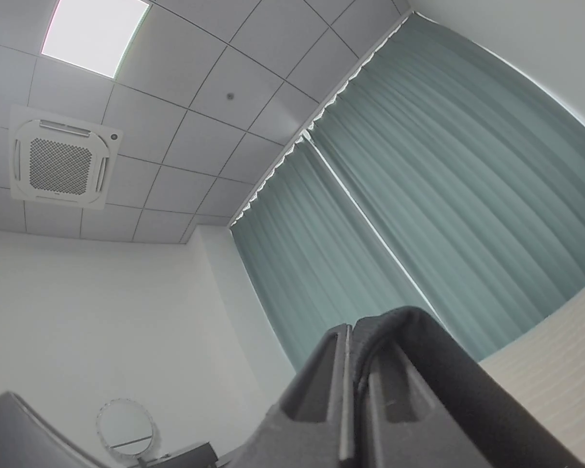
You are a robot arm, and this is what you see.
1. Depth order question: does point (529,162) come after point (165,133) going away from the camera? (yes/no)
No
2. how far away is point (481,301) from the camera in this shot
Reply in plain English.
About 1.39 m.
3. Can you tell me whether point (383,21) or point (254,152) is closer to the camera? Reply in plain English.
Pretty sure it's point (383,21).
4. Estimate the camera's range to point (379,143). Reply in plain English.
The camera is 1.92 m from point (379,143).
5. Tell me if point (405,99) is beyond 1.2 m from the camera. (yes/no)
Yes
